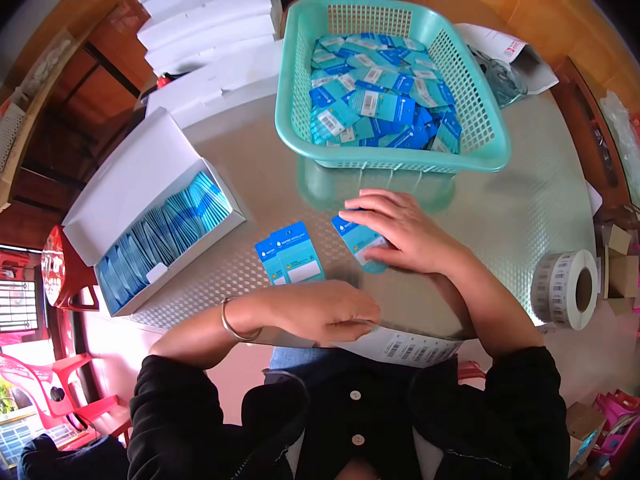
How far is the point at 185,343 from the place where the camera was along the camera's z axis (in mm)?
239

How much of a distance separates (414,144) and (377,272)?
182mm

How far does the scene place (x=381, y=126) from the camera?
30.9 centimetres

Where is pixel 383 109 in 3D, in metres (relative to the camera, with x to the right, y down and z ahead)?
(0.091, -0.185, 0.307)

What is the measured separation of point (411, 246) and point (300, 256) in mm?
141

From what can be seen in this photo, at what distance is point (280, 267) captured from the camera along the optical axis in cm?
32.0

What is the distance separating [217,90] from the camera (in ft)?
1.026

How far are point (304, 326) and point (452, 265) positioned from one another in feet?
0.598

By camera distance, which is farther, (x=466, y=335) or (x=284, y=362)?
(x=284, y=362)

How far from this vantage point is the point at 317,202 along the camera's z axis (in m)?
0.436

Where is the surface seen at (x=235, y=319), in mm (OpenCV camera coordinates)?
(-88, 83, 236)

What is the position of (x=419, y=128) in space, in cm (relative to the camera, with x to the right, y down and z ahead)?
(14.2, -15.7, 30.2)

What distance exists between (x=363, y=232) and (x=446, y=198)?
0.196m

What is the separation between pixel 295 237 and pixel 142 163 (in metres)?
0.246

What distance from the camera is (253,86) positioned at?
0.316 m

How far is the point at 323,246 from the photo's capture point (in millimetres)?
326

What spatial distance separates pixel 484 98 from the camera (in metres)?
0.251

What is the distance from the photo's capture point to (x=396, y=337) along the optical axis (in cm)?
26.1

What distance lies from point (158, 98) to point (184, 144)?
17.6 centimetres
